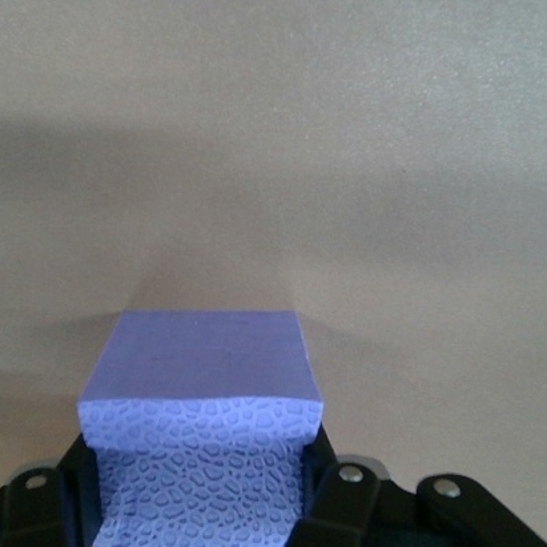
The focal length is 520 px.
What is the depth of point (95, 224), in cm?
17.0
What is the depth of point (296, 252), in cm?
17.3
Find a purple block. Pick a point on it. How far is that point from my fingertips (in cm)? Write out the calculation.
Where the fingertips would meet: pixel (206, 426), depth ≈ 16.4 cm
Purple block: pixel (200, 409), depth ≈ 12.2 cm
Ahead = object depth - fingertip depth = 12.2 - 16.4 = -4.2 cm
Right of the fingertips ≈ 0.1 cm
Down from the fingertips ≈ -1.9 cm
Distance = √(ahead² + right² + down²) = √((-4.2)² + 0.1² + (-1.9)²) = 4.6 cm
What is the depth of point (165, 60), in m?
0.159
